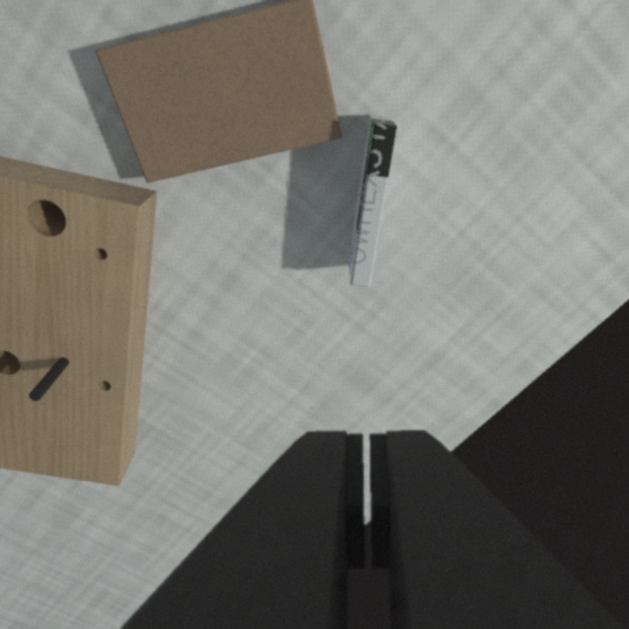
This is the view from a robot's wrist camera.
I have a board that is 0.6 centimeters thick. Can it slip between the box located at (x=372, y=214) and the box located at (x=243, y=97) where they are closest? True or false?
True.
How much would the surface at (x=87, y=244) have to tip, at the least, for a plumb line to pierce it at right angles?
1°.
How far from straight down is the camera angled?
27°.
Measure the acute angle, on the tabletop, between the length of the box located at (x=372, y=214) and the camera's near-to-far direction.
3°.
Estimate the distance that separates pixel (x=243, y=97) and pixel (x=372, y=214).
6.2 centimeters.
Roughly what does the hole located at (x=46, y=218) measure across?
1.4 centimeters.
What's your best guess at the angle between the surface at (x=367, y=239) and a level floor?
0°.
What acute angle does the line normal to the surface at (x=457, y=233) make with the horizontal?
90°.
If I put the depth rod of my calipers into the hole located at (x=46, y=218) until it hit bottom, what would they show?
2.2 centimeters.
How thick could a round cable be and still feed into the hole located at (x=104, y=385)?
0.5 centimeters.
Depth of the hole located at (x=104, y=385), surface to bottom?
0.5 centimeters.
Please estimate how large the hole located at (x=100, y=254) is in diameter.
0.5 centimeters.
